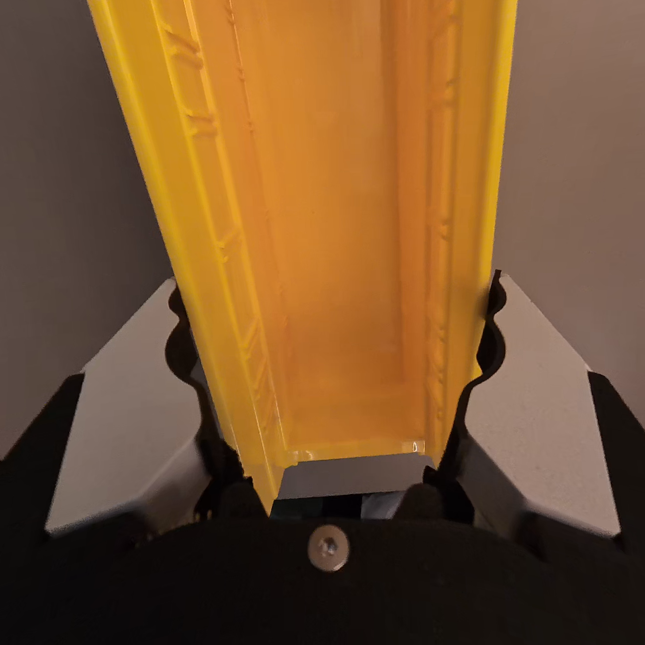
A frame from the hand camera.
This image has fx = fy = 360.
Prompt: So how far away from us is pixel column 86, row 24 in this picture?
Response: 8.3 in

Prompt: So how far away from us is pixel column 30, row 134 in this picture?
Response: 9.7 in

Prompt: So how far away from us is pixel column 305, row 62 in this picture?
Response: 6.7 in

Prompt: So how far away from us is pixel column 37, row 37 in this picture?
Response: 8.5 in

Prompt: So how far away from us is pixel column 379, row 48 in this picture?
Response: 6.5 in

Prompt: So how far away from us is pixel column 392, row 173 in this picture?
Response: 7.7 in

